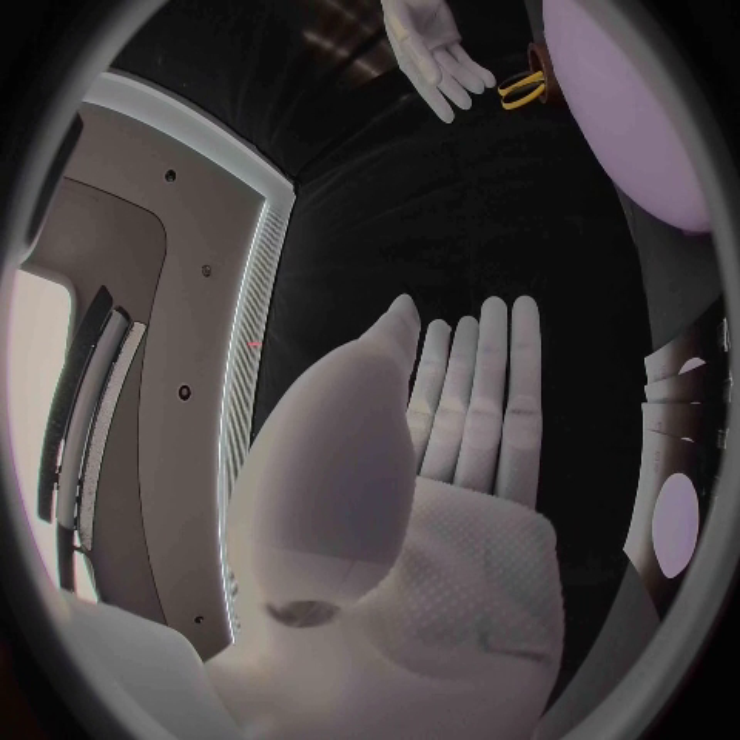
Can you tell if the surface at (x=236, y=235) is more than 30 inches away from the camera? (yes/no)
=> yes
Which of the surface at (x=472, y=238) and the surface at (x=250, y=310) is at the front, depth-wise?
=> the surface at (x=472, y=238)
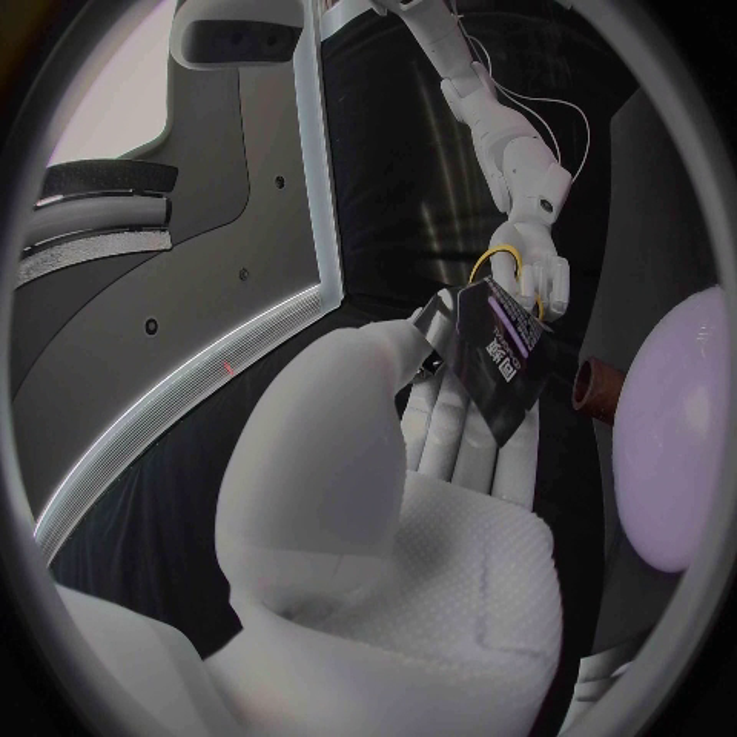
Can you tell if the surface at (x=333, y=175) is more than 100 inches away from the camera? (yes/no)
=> no
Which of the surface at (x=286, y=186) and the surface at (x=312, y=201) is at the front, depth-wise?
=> the surface at (x=286, y=186)
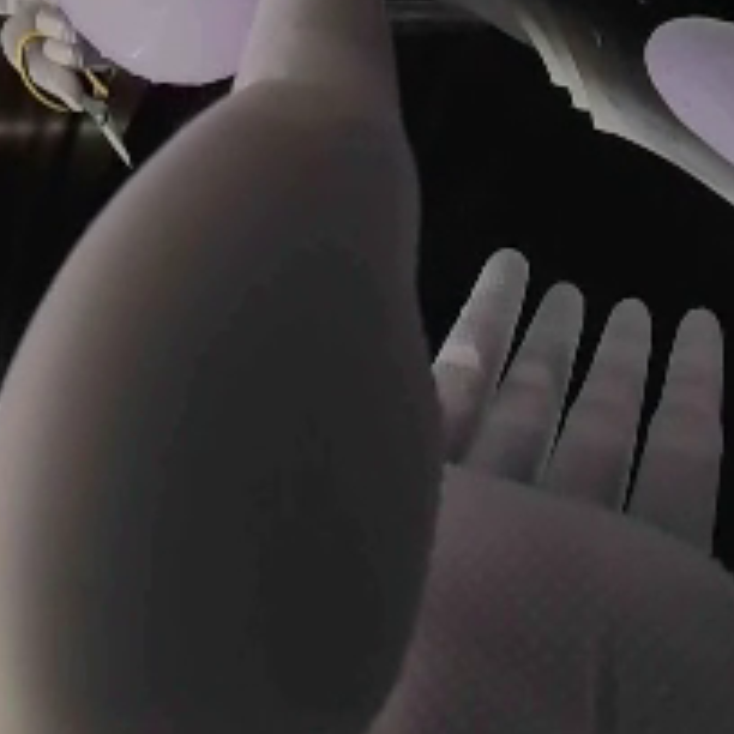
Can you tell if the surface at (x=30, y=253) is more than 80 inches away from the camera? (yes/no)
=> no
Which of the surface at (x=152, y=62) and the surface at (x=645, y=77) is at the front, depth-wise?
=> the surface at (x=645, y=77)
